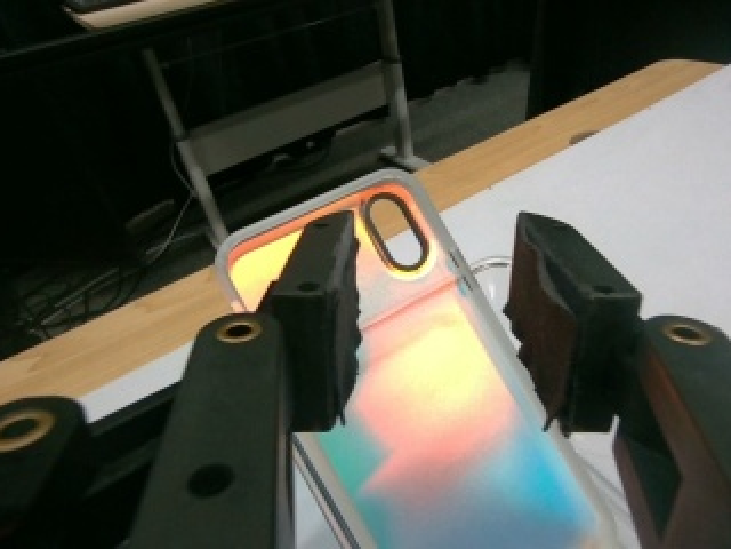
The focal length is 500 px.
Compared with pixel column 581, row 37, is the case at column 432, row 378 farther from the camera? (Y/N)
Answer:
N.
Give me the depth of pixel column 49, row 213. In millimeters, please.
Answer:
1351 mm.
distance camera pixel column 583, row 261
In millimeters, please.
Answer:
90 mm.
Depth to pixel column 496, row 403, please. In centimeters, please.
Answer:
16.0 cm.
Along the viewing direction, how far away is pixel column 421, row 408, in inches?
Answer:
6.2 in.
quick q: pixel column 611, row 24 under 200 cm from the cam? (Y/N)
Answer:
Y.
